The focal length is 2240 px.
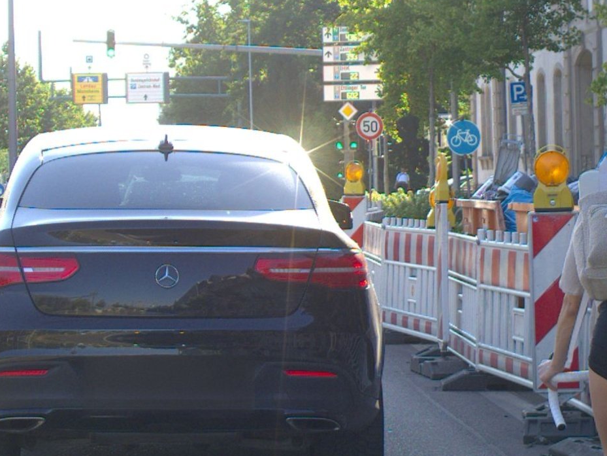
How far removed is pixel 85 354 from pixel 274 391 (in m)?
0.80

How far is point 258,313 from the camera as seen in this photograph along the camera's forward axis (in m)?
9.33

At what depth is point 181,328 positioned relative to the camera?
8.97 metres

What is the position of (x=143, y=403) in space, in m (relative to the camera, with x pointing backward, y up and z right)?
(-9.36, -0.73, -0.67)

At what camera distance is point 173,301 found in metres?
9.25

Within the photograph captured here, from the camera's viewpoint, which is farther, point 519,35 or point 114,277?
point 519,35

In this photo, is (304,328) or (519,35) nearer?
(304,328)

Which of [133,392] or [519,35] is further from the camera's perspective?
[519,35]

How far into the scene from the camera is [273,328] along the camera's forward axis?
30.4 feet

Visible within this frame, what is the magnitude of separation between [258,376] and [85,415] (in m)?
0.74

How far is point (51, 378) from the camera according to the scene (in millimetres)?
9279

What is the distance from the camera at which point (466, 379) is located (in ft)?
52.4

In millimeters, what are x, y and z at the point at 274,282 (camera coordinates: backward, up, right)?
(-9348, -225, -124)

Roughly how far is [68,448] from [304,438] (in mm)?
1054

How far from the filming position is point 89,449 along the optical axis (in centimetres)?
973

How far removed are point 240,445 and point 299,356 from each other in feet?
1.92

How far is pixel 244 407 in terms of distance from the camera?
918cm

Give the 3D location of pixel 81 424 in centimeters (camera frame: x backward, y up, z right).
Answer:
(-939, -82, -93)

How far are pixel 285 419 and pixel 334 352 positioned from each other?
347 mm

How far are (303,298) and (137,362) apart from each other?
33.3 inches

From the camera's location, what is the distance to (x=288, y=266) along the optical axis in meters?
9.40
